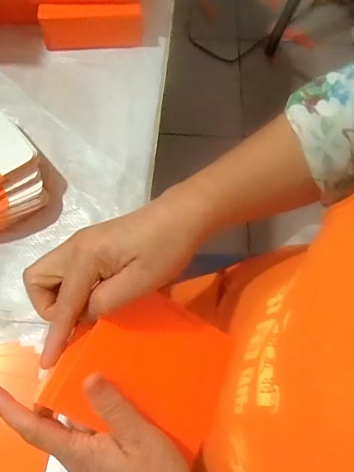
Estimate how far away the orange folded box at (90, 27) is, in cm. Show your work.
Endpoints: (39, 27), (144, 26)
Real size ≈ 13.2 cm
Size in pixels = √((144 − 39)² + (27 − 26)²) = 105 px
Focal length ≈ 430 px
Depth = focal length × real size / size in pixels = 430 × 13.2 / 105 = 54.1 cm
